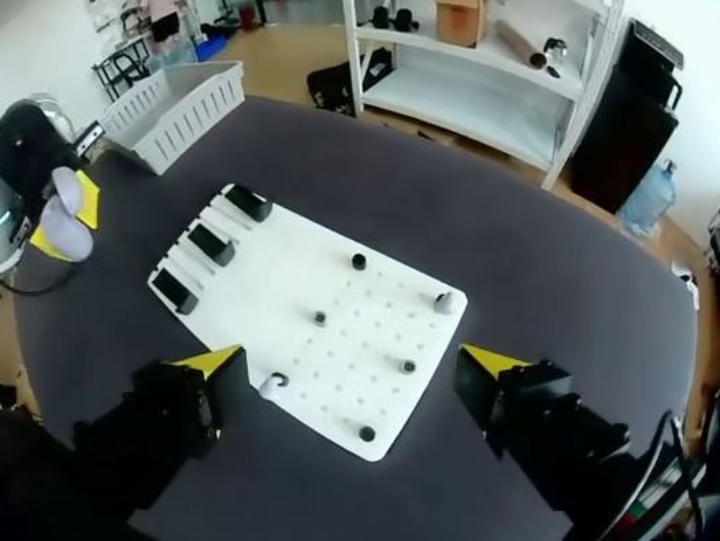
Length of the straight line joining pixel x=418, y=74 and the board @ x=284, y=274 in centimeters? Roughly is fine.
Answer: 179
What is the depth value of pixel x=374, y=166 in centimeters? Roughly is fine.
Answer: 32
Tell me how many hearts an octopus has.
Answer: An octopus has three hearts.
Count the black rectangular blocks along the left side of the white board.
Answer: Three blocks
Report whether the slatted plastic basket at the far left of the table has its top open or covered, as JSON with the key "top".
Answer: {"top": "open"}
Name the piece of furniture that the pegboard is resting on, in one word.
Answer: Table
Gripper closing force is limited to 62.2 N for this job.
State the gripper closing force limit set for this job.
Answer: The gripper closing force is limited to 62.2 N.
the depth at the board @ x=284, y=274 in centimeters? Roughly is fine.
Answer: 26
